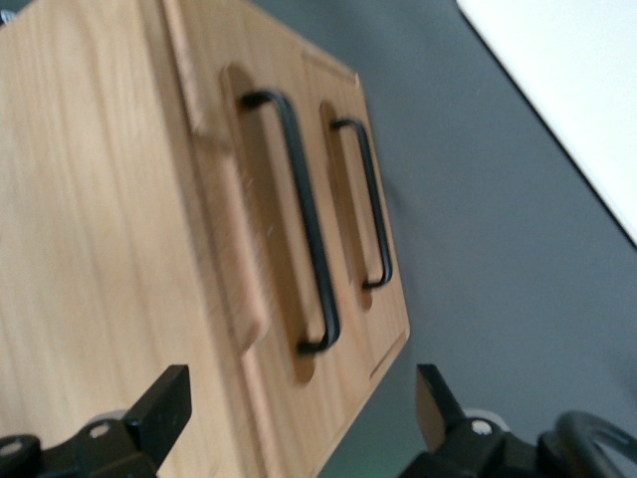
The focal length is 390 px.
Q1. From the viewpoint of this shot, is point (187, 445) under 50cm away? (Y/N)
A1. Y

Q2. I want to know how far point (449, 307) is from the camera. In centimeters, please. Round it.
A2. 47cm

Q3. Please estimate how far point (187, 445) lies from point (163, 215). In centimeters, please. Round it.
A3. 13cm

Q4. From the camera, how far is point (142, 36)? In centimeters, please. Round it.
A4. 19cm

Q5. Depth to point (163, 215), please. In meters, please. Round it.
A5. 0.20m

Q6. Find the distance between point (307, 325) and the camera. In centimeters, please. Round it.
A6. 26cm

